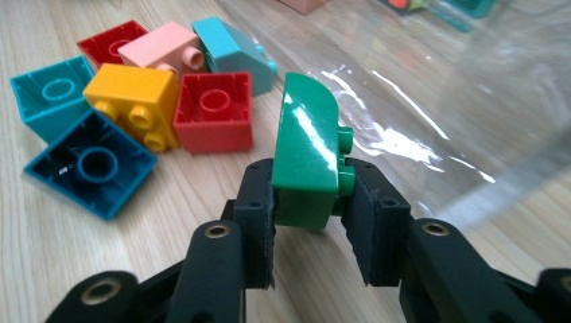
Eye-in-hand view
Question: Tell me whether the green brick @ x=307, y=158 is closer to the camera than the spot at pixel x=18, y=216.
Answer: Yep

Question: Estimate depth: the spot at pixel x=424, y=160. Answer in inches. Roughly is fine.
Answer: About 5 inches

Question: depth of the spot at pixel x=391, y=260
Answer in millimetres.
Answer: About 75 millimetres

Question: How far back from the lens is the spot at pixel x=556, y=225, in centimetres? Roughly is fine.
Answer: About 12 centimetres

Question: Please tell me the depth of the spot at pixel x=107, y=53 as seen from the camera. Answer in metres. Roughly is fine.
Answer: About 0.15 metres

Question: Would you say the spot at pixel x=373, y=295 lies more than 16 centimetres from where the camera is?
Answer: Nope

